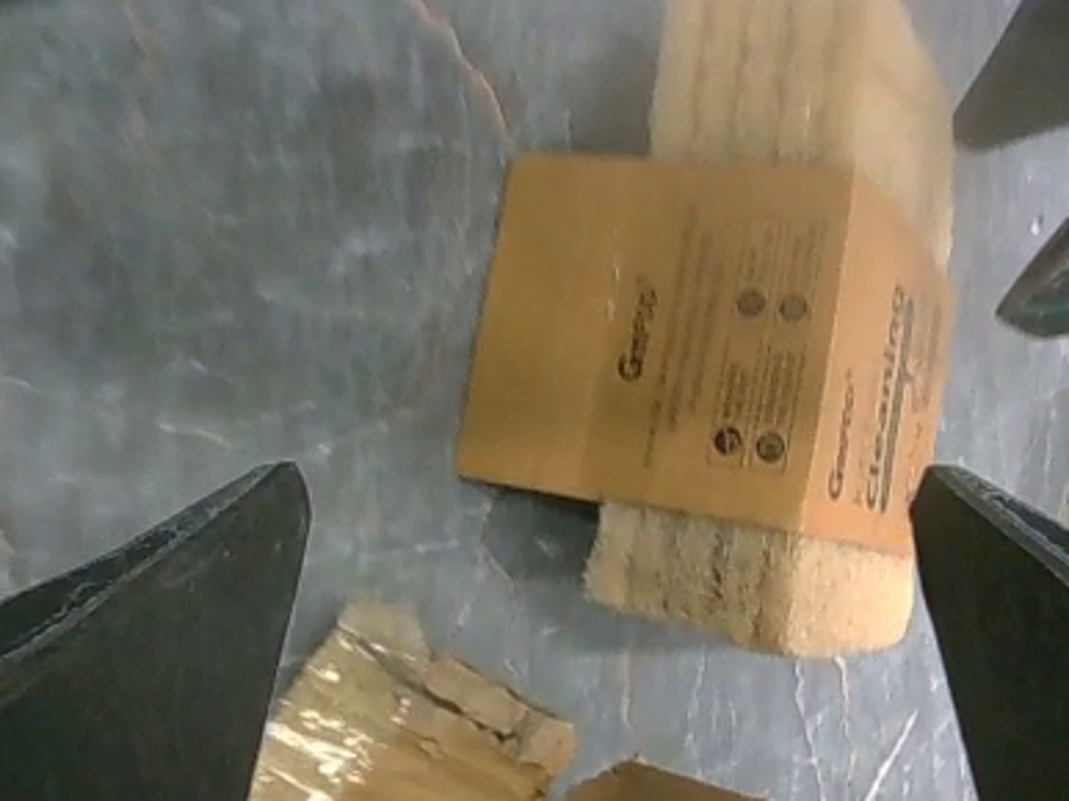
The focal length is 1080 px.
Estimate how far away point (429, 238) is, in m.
0.241
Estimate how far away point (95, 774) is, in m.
0.092
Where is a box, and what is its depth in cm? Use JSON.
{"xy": [716, 338], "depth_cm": 22.7}
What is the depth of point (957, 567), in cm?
13.2
